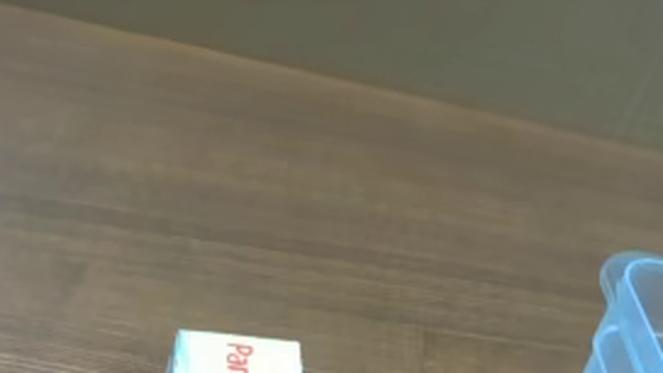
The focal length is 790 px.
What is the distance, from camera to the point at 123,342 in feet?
1.11

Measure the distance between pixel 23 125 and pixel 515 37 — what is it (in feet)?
1.15

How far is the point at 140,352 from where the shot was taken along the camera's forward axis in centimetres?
33.6

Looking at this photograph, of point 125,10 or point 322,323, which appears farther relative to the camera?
point 125,10

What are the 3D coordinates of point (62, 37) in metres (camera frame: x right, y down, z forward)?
(-0.191, -0.106, 0.569)

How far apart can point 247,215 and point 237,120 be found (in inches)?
4.16

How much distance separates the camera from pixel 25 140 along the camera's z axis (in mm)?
449

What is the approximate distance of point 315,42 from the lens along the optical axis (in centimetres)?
60.0

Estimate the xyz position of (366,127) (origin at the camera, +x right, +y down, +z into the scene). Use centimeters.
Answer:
(2.6, -4.2, 56.1)

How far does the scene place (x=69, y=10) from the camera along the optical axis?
1.943 feet

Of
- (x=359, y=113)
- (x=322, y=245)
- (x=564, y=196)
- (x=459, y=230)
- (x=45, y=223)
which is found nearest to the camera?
(x=45, y=223)

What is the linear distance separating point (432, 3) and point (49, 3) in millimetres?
282

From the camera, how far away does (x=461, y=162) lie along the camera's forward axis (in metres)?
0.55

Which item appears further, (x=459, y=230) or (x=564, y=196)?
(x=564, y=196)

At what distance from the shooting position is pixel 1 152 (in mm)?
434

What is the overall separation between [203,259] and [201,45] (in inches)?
10.01

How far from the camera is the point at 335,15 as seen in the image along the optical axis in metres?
0.59

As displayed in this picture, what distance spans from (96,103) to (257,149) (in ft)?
0.34

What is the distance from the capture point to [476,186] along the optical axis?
1.725ft

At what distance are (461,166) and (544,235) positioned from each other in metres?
0.08

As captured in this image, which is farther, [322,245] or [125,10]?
[125,10]

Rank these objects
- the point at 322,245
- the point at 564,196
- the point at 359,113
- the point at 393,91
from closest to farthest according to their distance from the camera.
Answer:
the point at 322,245, the point at 564,196, the point at 359,113, the point at 393,91

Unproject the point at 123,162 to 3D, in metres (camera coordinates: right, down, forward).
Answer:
(-0.118, -0.014, 0.455)
